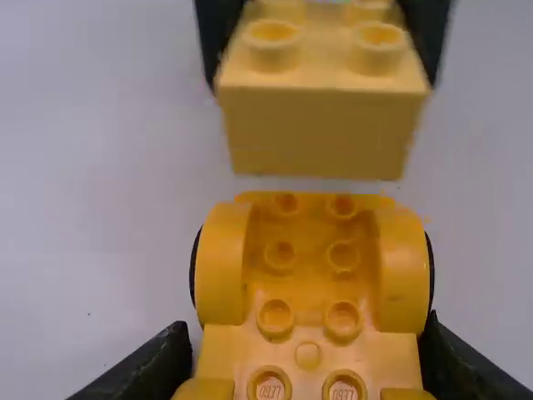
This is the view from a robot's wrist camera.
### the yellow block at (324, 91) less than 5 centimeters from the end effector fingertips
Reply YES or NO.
NO

